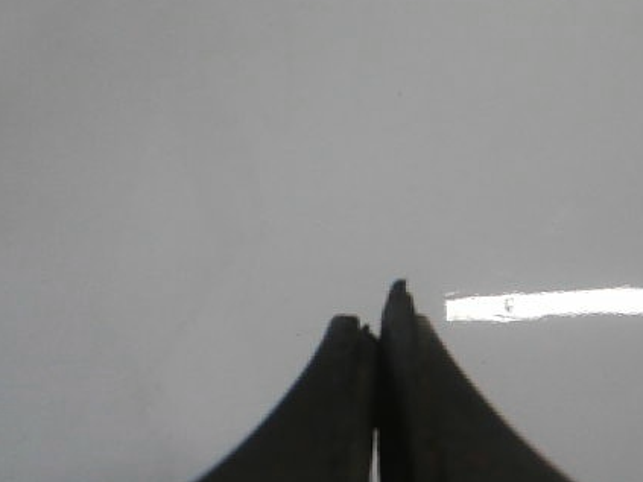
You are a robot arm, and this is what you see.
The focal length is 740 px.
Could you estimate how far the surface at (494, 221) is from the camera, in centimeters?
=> Depth: 37.7 cm.
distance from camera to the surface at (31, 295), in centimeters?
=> Maybe 39.4 cm.
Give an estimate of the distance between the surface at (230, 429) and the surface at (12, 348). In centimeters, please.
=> Straight line: 11.6 cm.
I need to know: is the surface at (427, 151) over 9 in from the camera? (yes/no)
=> Yes
